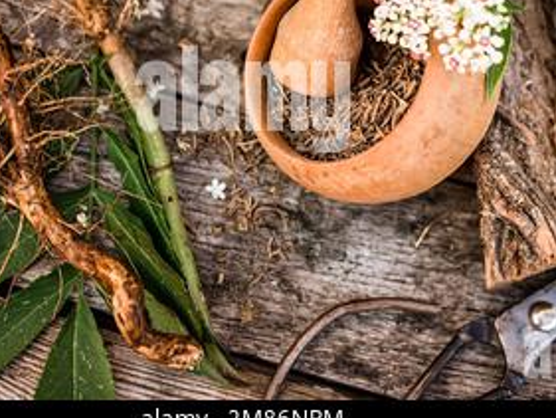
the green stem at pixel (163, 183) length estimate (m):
0.170
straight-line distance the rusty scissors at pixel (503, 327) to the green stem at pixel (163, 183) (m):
0.175
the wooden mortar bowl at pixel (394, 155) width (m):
0.103
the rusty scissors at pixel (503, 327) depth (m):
0.665
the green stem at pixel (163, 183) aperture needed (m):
0.010
